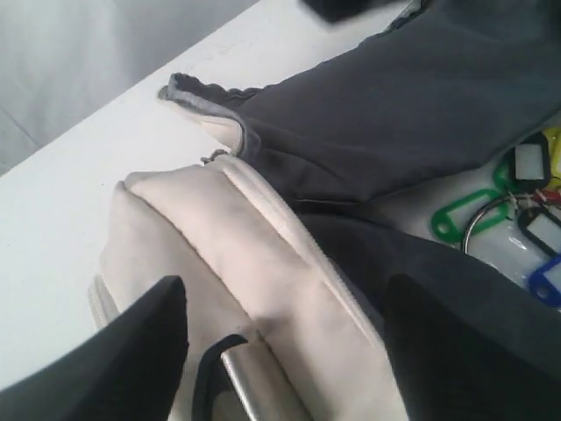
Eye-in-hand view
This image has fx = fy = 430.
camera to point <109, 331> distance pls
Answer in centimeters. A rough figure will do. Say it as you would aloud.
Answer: nine centimetres
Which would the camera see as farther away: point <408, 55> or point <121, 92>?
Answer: point <121, 92>
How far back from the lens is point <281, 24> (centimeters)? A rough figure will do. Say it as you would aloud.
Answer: fifty-one centimetres
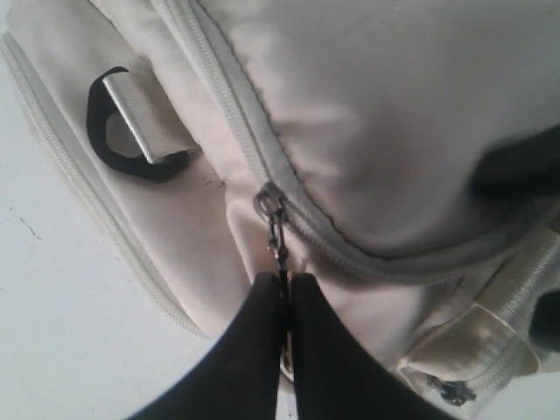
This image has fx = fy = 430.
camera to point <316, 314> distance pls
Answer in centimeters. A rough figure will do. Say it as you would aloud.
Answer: nine centimetres
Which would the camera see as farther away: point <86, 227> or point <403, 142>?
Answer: point <86, 227>
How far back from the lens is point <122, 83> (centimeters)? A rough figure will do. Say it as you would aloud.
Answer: seventeen centimetres
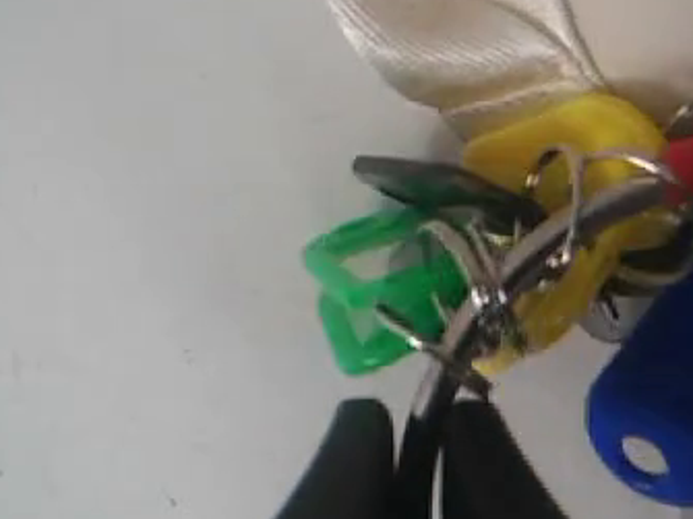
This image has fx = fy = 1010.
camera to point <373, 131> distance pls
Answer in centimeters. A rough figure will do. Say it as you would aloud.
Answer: eighteen centimetres
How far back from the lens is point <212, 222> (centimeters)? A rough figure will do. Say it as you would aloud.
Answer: eighteen centimetres
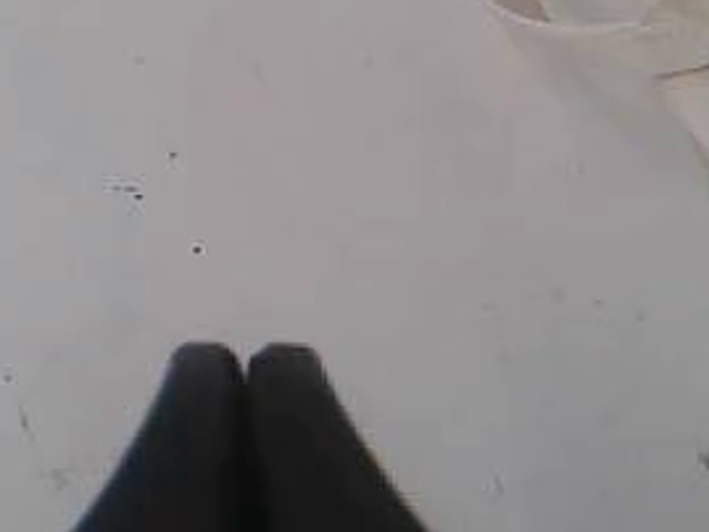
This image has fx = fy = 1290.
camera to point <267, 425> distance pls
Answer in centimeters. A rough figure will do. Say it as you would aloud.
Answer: ten centimetres
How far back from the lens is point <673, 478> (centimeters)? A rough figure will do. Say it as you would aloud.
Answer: twenty-seven centimetres
